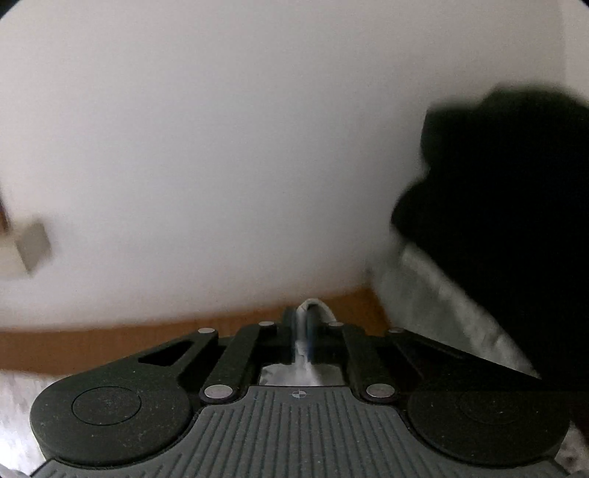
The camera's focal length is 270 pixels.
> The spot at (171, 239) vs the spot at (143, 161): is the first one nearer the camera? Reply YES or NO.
NO
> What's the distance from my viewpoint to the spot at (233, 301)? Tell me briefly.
Roughly 21 cm.
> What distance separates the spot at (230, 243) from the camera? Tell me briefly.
Roughly 18 cm from the viewpoint.
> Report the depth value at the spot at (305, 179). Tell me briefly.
Around 17 cm.
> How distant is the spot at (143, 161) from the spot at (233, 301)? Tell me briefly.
Straight line: 12 cm.
